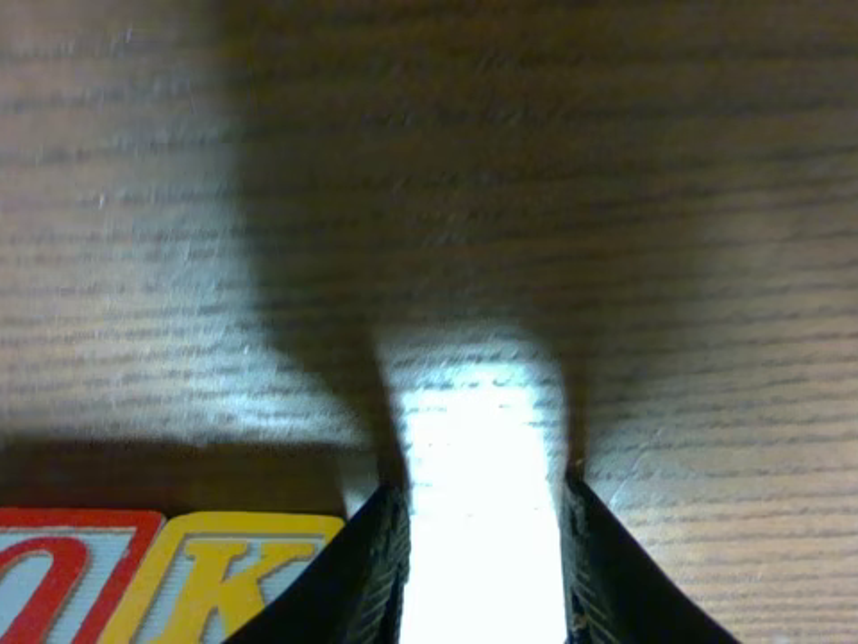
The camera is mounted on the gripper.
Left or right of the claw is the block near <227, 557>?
Relative to my fingers, the block near <227, 557> is on my left.
